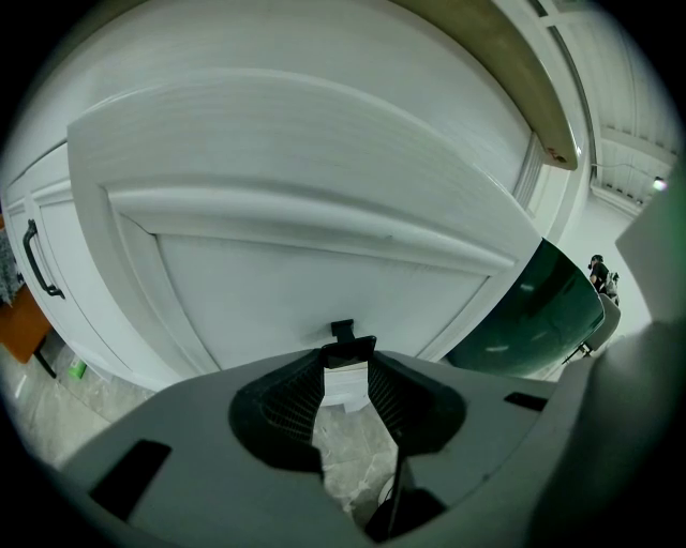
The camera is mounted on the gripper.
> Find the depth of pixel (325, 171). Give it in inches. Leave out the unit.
2.4
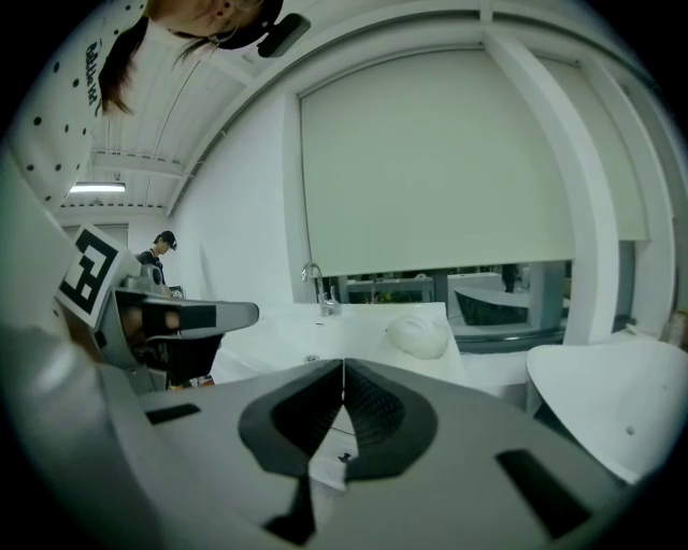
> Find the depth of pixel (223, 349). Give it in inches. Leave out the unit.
15.8
